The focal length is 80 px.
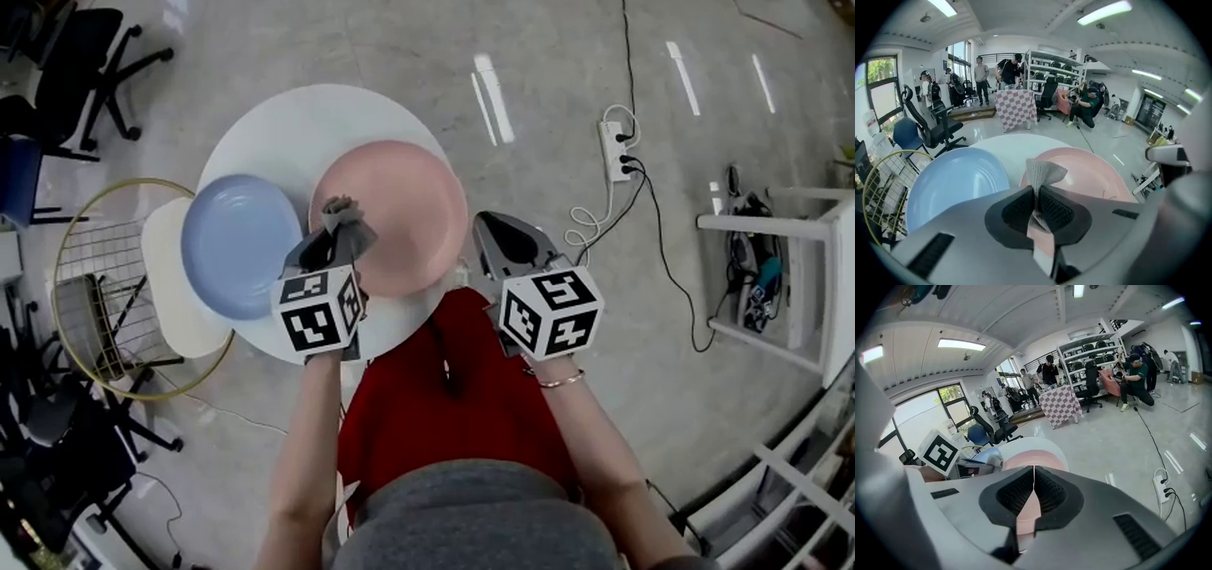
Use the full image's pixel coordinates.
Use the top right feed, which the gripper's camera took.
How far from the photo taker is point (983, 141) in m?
0.288

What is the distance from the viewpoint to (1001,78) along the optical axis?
62.78 inches

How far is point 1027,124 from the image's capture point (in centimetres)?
164.3

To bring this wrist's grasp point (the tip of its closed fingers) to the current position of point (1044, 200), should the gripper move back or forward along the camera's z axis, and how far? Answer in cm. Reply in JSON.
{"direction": "back", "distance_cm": 3.0}

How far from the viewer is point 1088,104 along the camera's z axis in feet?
5.215

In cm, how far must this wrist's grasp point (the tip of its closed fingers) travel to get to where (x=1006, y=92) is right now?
144.6

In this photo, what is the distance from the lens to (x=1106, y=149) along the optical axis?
1.415 m

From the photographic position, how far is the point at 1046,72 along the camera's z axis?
2.323 m

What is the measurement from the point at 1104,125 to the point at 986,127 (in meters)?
3.610

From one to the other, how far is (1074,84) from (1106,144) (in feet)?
7.308

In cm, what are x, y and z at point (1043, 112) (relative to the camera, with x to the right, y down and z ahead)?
(25.3, -87.5, 225.9)

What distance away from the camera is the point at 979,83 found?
6.730 ft

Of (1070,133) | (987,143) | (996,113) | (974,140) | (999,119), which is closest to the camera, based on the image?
(987,143)

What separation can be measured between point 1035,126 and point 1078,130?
1054mm

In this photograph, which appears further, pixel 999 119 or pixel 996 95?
pixel 999 119

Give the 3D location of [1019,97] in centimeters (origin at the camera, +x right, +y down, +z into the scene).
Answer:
(-25.6, -78.2, 128.6)

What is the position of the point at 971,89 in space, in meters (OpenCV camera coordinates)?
(-3.160, -2.766, 3.228)

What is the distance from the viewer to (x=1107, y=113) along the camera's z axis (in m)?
3.626

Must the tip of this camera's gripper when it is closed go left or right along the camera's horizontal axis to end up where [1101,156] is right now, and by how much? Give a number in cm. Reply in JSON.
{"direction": "right", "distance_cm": 117.2}

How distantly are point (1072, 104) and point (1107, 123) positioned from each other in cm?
213.6

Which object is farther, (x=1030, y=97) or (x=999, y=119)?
(x=999, y=119)

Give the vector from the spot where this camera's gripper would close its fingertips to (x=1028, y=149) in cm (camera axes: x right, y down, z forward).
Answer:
(-2.7, -3.6, 16.3)

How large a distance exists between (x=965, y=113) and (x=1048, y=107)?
2473mm

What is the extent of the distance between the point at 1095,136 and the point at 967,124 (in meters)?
3.173

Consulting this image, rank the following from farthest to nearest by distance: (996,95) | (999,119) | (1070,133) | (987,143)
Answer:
(999,119)
(1070,133)
(996,95)
(987,143)

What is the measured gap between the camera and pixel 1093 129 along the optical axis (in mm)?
2058
